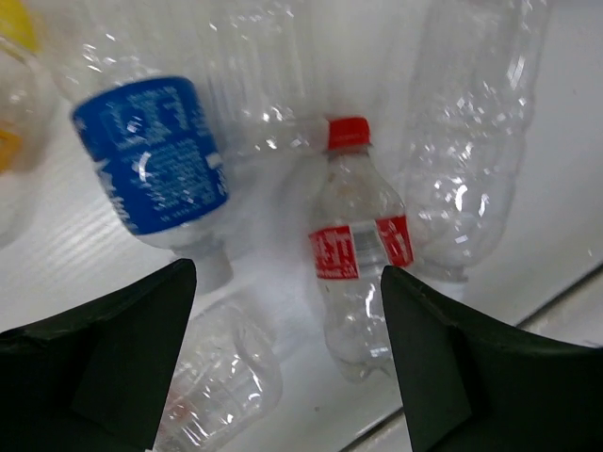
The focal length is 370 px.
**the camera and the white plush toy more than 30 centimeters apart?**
I can't tell, because I don't see any white plush toy.

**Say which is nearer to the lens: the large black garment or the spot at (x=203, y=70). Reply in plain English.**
There isn't a large black garment in this view.

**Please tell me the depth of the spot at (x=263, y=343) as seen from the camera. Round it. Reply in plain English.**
Looks like 27 centimeters.

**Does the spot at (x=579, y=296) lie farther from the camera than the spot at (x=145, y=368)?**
yes

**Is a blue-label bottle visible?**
yes

